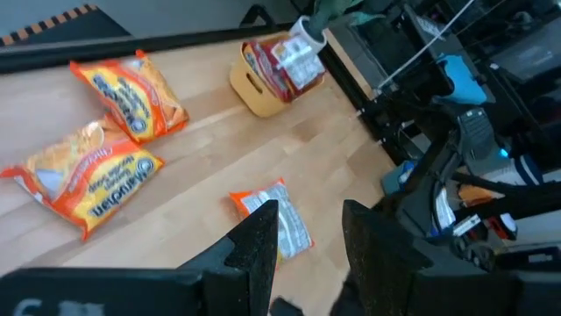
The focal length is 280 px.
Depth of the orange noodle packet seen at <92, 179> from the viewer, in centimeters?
roughly 33.1 centimetres
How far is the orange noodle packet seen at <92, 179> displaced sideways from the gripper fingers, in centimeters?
23.5 centimetres left
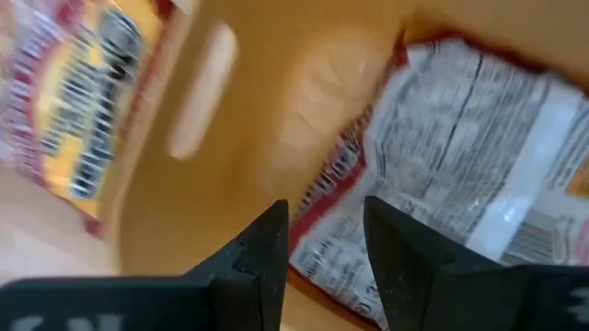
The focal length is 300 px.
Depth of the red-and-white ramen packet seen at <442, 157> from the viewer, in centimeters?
roughly 13.6 centimetres
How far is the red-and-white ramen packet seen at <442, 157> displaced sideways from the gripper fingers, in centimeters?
5.7 centimetres right
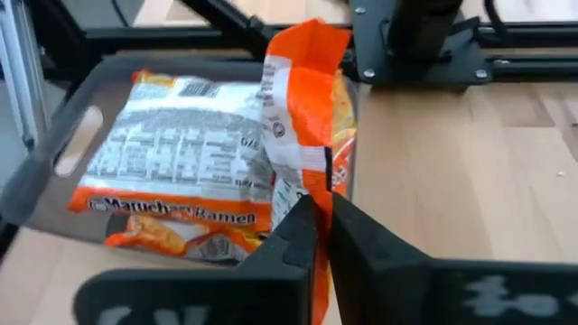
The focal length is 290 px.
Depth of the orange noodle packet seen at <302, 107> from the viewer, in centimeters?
roughly 9.8 centimetres
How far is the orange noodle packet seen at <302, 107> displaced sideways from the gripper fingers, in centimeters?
0.6 centimetres left
